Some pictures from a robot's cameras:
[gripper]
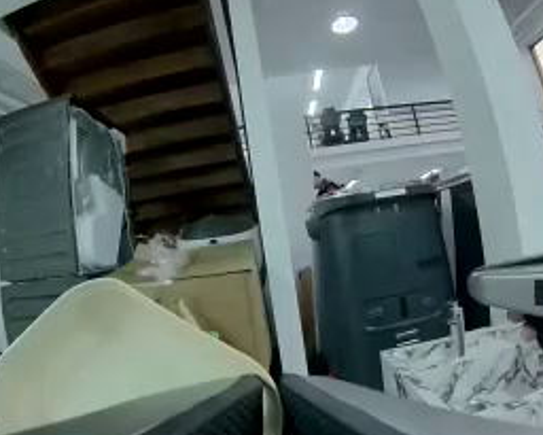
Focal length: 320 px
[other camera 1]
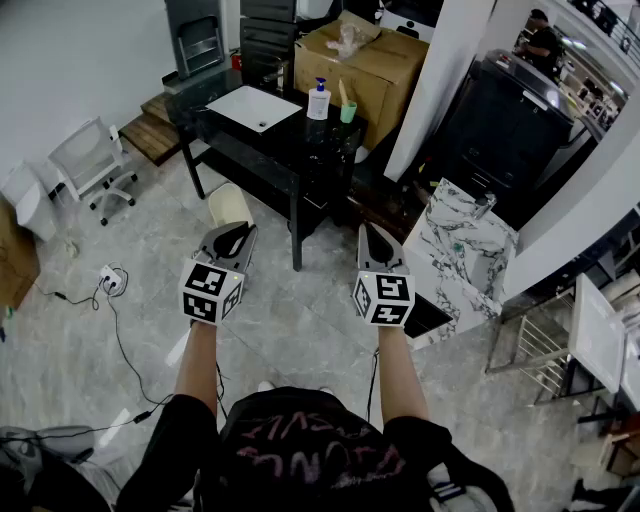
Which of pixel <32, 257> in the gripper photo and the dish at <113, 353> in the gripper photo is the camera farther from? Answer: pixel <32, 257> in the gripper photo
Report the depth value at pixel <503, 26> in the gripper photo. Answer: 98.0 centimeters
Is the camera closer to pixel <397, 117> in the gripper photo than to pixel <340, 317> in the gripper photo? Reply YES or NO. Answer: NO
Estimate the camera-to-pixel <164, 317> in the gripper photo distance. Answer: 12.4 centimeters
